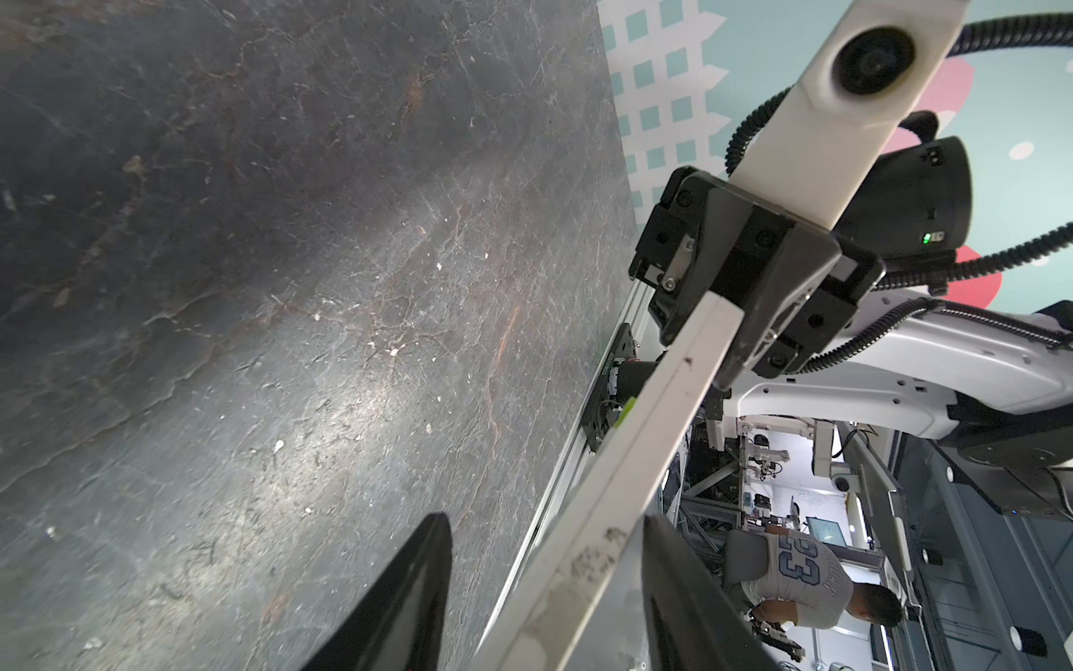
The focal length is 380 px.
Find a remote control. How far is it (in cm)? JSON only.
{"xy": [638, 441], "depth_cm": 9.7}
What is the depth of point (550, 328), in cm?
38.9
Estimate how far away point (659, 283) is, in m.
0.216
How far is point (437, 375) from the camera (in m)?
0.254
